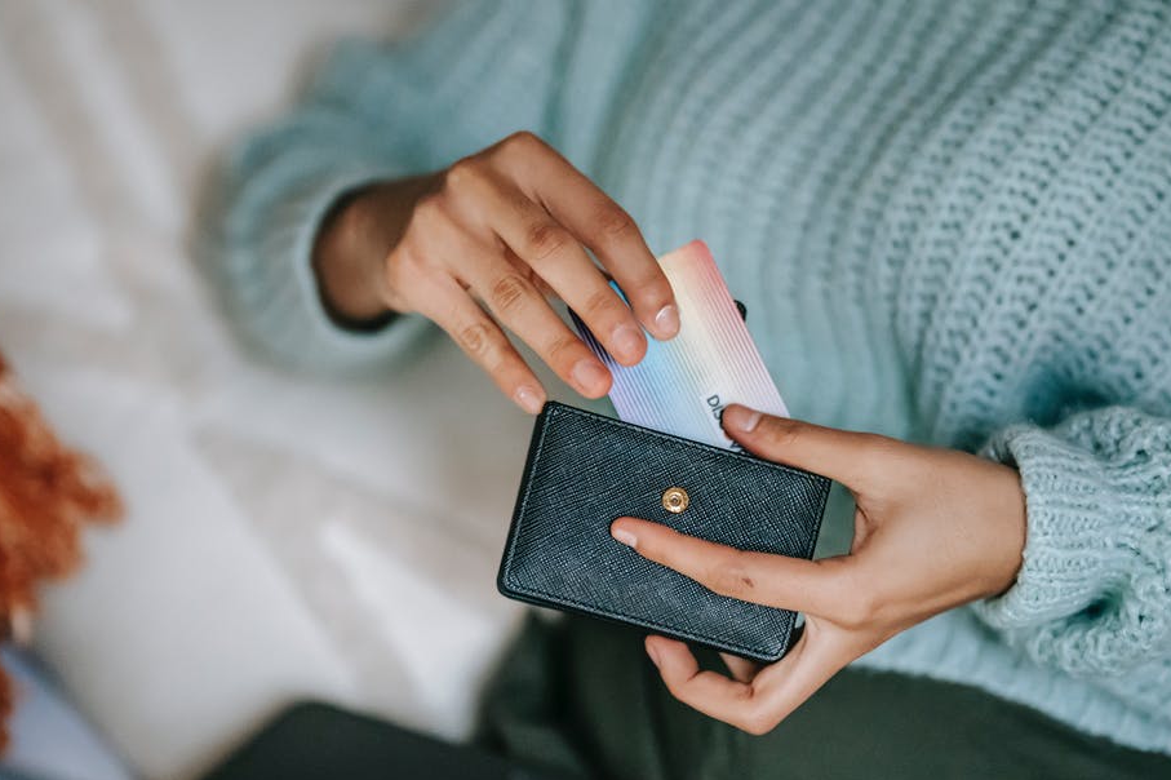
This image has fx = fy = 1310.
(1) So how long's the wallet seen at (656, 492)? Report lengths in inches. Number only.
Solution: 4
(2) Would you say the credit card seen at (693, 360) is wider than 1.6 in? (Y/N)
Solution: Y
